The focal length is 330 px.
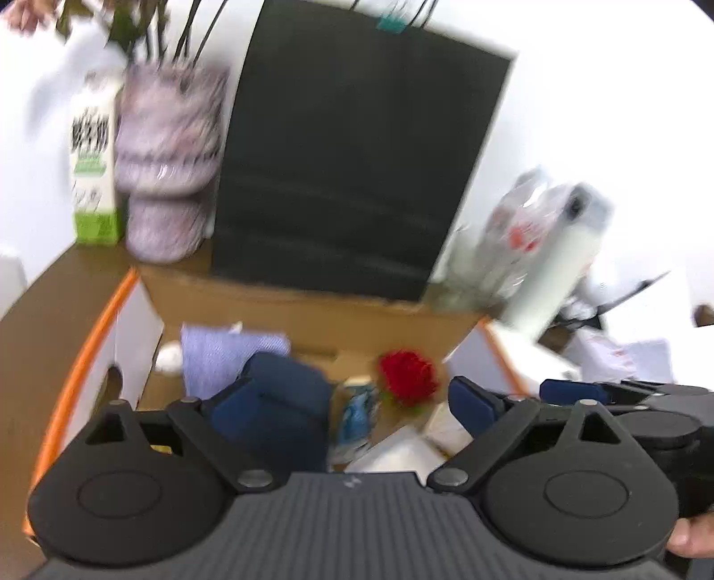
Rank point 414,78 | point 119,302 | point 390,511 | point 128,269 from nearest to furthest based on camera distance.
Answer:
point 390,511 → point 119,302 → point 414,78 → point 128,269

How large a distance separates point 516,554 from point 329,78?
13.31 inches

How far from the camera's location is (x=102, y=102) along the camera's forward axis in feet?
0.824

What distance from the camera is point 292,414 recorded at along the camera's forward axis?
0.197 m

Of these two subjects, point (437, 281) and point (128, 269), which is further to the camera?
point (437, 281)

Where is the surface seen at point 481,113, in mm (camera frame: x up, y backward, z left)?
(179, -271, -123)

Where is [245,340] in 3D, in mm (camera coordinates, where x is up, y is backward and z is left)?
(-35, -267, 91)

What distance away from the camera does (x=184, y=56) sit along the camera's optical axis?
228 mm

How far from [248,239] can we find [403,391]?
22.6cm

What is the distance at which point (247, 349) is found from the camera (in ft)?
0.854

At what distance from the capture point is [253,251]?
0.357 metres

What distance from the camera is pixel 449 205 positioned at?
0.329 m

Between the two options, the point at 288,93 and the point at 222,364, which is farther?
the point at 288,93

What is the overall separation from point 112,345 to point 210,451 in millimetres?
186

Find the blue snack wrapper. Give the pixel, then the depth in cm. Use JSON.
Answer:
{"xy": [357, 417], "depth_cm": 21.2}

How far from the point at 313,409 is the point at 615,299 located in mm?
644

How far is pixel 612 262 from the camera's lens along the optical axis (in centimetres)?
49.1

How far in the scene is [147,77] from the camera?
22.4cm
